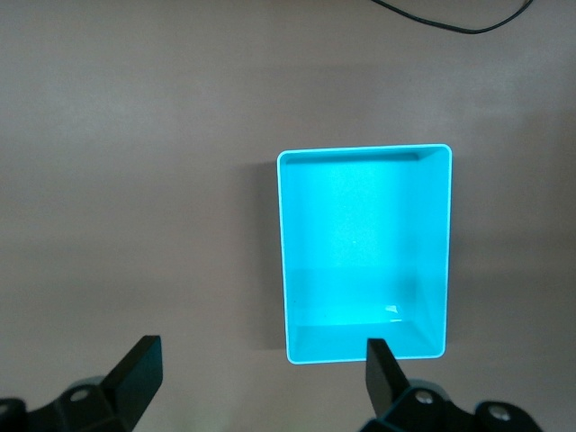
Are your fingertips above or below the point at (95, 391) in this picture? Above.
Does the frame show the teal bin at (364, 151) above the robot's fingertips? Yes.
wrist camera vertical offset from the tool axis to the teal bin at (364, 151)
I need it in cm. Up 11.4 centimeters.
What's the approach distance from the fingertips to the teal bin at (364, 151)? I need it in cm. ~34.4 centimeters.
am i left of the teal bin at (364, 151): Yes.
